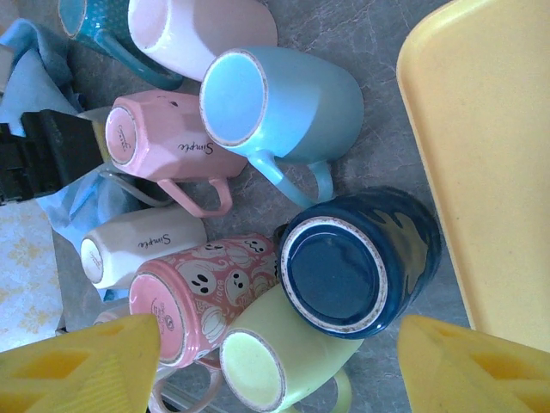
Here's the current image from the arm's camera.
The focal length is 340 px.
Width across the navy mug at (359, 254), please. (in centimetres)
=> 7.6
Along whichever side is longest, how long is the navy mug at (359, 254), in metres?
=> 0.115
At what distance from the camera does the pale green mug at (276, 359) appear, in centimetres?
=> 20.8
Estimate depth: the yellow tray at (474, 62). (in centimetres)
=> 21.0
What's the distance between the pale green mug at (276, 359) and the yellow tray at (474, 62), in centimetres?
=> 22.4
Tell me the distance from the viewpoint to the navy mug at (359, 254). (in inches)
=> 7.3
